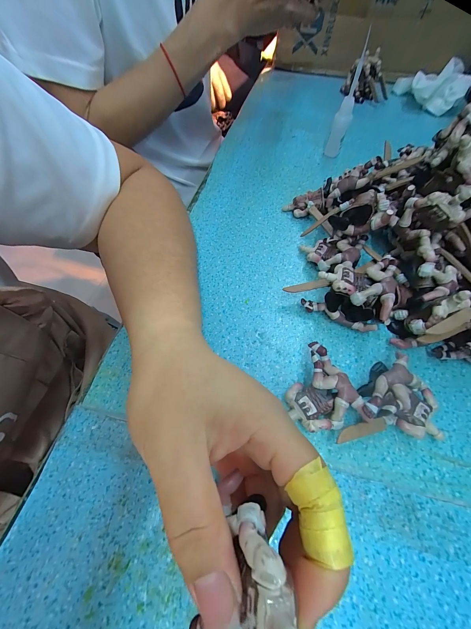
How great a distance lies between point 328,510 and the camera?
0.084 m

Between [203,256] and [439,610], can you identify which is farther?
[203,256]

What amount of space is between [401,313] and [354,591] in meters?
0.195

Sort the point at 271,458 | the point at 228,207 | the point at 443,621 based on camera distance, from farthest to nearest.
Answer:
the point at 228,207, the point at 443,621, the point at 271,458

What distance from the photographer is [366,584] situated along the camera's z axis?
14.1cm

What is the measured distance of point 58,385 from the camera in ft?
0.954

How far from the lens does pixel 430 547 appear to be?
14.9cm

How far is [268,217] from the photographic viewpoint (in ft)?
0.971

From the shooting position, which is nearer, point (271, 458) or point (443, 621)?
point (271, 458)

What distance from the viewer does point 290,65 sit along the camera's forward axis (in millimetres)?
487

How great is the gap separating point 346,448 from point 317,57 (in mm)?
672

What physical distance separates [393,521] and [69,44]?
497mm

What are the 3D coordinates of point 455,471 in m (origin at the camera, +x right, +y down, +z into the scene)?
(0.153, 0.109, 0.168)

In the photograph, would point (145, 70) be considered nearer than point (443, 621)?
No

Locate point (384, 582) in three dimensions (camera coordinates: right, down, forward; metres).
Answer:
(0.087, 0.157, 0.141)

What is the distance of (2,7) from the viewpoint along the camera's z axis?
8.50 inches

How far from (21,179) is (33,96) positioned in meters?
0.054

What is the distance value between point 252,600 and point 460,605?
15.7cm

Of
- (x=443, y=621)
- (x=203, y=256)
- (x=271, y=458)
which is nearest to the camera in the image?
(x=271, y=458)

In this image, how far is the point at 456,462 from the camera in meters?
0.170

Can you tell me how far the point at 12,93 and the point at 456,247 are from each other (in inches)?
13.71

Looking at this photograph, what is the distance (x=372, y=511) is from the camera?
157 millimetres

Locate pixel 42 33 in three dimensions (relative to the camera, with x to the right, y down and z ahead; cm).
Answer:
(-18.9, -27.3, 23.5)
